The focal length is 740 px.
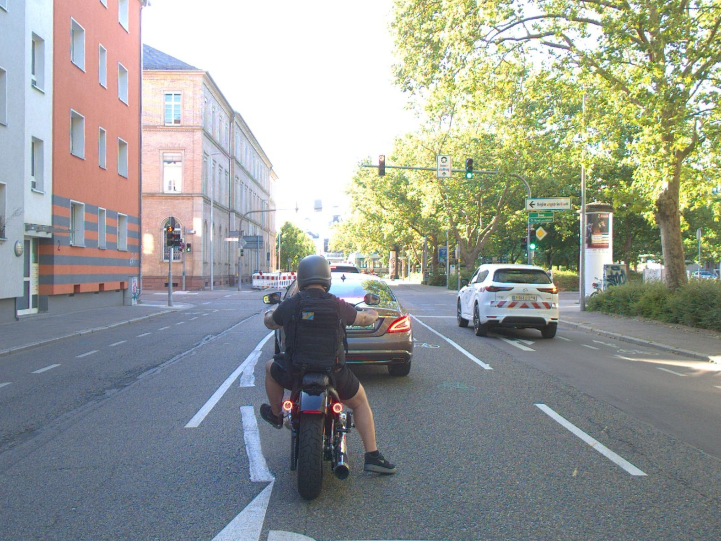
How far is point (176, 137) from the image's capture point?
48.0m

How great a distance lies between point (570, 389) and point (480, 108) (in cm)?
1578

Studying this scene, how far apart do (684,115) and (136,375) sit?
53.7ft

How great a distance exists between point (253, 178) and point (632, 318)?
55.9 m

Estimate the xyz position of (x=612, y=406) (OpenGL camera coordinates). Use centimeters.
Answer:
(293, -150, -862)

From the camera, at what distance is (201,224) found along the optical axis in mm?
47989

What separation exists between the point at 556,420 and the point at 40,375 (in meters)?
7.49

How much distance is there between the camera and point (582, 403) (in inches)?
345

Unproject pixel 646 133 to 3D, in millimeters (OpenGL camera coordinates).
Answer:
(7972, 3633, -20657)

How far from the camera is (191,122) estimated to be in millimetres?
48010

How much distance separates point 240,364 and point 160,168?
38424 millimetres

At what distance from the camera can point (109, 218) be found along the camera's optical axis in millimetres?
26960

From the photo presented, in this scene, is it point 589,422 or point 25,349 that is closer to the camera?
point 589,422

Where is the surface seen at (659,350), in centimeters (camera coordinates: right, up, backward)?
(608, -156, -1511)

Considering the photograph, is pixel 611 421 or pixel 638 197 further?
pixel 638 197

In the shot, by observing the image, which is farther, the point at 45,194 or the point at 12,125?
the point at 45,194

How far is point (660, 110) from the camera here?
737 inches

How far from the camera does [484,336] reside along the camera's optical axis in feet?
56.7

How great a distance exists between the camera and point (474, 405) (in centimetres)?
845

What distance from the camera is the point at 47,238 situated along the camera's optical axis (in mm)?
21339

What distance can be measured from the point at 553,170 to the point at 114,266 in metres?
33.3

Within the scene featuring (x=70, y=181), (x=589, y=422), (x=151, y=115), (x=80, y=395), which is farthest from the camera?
(x=151, y=115)

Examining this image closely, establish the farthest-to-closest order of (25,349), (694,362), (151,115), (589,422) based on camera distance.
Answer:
(151,115)
(25,349)
(694,362)
(589,422)
